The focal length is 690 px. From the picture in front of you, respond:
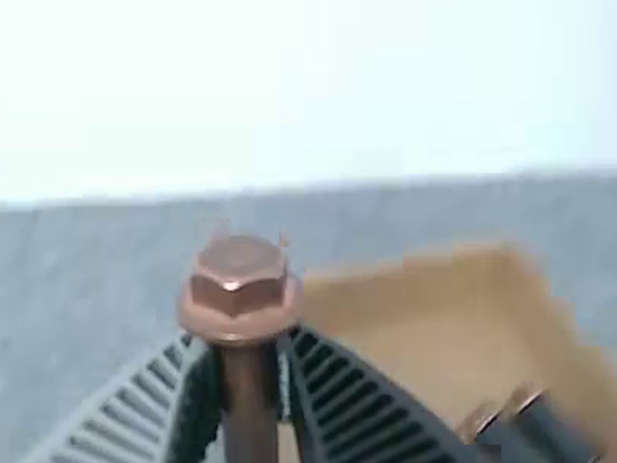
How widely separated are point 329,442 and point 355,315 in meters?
0.231

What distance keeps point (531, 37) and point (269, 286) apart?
1.204ft

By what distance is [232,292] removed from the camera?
106 mm

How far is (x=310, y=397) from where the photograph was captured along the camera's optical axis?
101mm

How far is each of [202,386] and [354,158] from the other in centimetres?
37.4

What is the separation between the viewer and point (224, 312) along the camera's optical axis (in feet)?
0.355

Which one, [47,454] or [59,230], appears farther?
[59,230]

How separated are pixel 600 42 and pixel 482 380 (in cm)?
24.0

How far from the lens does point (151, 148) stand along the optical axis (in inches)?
18.02

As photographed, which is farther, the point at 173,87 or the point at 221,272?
the point at 173,87

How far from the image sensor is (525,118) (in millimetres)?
459

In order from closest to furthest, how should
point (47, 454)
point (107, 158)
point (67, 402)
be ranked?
point (47, 454) → point (67, 402) → point (107, 158)

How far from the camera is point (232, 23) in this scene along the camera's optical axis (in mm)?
405

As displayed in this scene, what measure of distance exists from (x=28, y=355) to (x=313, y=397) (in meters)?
0.247

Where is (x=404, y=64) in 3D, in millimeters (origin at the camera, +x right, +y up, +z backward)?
(59, 103, -429)

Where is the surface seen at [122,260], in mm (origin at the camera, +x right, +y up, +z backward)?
(-94, -14, -350)

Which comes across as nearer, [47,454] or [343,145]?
[47,454]

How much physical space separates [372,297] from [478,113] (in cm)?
18.5

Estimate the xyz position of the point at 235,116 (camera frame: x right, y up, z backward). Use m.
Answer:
(-0.047, 0.074, -0.447)

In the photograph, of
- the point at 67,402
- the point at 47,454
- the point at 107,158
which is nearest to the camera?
the point at 47,454

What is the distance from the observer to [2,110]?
17.19 inches

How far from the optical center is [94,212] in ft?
1.231

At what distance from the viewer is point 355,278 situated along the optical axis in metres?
0.329
